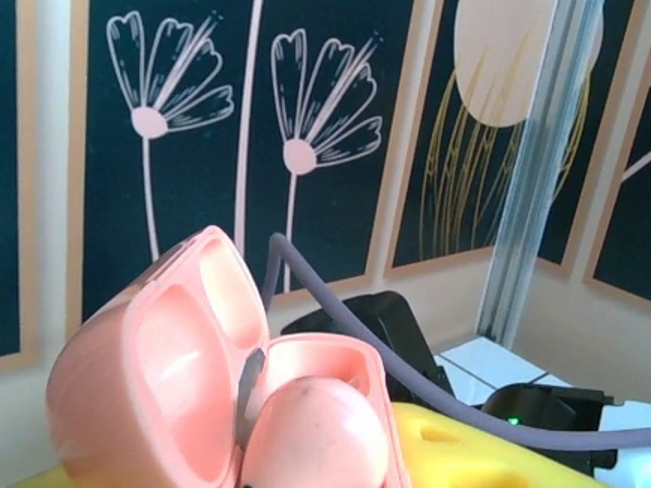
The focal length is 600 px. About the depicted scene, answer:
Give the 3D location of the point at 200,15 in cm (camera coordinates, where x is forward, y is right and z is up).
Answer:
(41.5, -9.0, 16.4)

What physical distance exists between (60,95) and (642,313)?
0.675m

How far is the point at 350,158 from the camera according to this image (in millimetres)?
569

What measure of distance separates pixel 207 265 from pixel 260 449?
3.8cm

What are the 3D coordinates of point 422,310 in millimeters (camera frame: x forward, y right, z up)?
(749, 120, -81)

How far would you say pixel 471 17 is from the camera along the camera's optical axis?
616 mm

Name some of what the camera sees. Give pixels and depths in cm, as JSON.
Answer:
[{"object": "seated earbud", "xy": [314, 448], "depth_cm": 5.9}, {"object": "open salmon charging case", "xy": [149, 410], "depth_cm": 5.5}]

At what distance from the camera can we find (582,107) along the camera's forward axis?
0.738 meters

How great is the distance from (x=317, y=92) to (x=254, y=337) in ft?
1.450

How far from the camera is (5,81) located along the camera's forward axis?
347 millimetres

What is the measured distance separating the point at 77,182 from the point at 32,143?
41 mm

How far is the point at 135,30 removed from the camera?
1.275 feet

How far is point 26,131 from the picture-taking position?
365mm

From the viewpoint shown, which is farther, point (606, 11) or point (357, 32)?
point (606, 11)

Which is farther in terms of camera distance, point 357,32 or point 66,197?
point 357,32

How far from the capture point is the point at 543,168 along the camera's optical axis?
0.767m

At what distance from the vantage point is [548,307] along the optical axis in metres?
0.809

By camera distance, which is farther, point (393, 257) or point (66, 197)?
point (393, 257)
